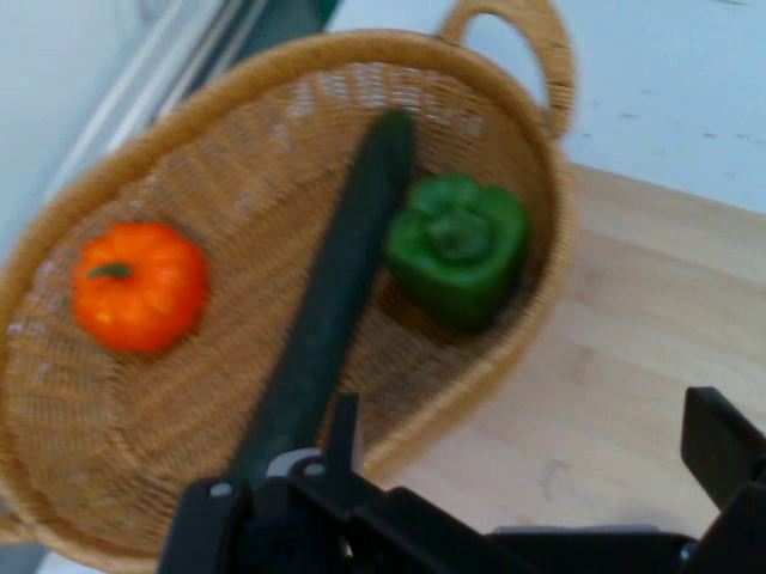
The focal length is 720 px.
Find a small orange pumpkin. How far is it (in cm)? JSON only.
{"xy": [138, 284], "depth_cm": 42.7}
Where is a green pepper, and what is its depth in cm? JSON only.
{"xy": [457, 245], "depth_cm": 37.0}
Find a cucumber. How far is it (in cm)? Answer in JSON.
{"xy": [329, 312], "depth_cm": 39.9}
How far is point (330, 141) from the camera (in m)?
0.497
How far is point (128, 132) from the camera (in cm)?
58.2
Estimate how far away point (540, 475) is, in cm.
39.0
